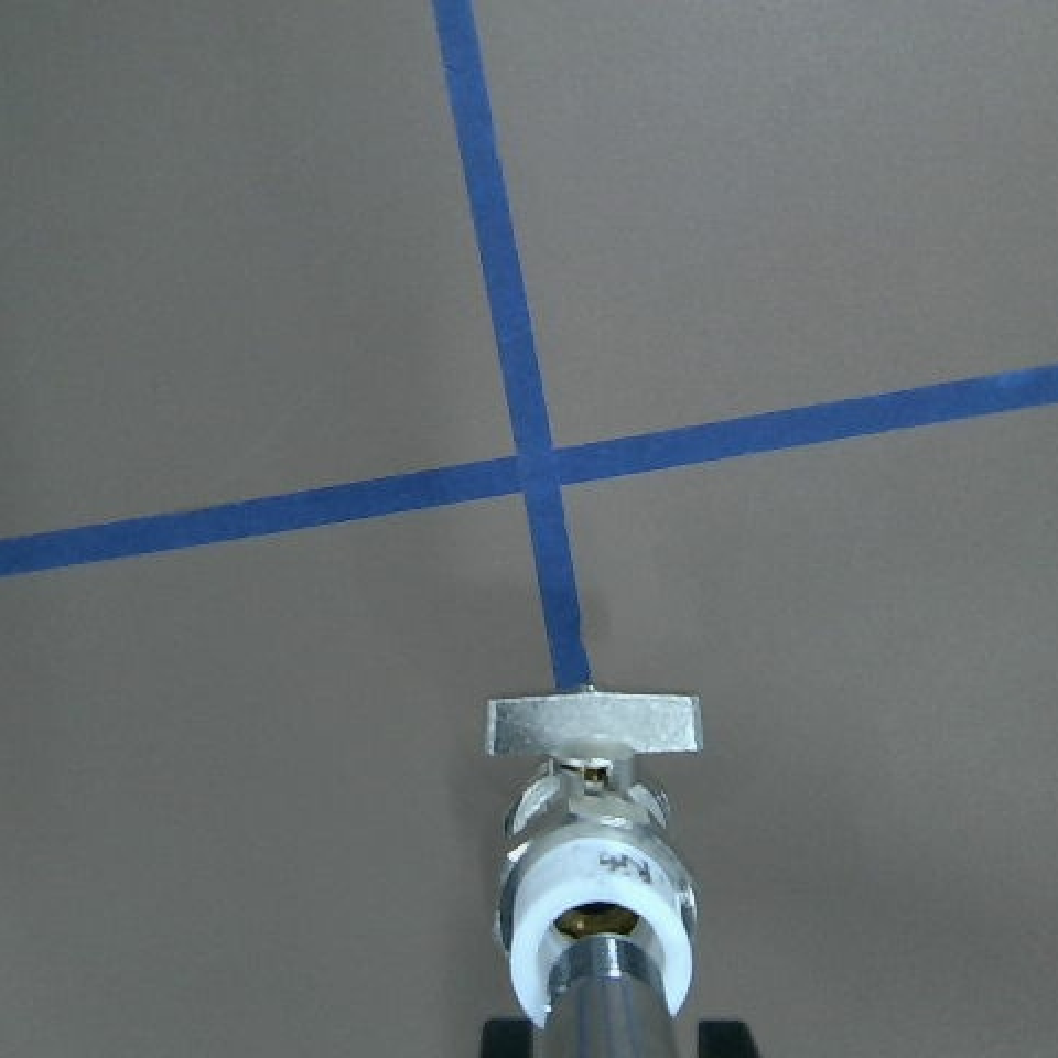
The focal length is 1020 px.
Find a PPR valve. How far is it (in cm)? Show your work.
Position in the image: (594, 865)
Edges: (508, 857), (675, 857)
Size in pixels = 675 - 508 = 167 px
Physical size ≈ 3.3 cm
Depth = focal length * physical size / size in pixels = 1020 * 3.3 / 167 = 20.2 cm
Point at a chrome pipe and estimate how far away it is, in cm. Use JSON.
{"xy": [602, 1006], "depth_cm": 15.8}
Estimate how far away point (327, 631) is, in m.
0.28
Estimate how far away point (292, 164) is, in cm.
26.6
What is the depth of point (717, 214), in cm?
26.3
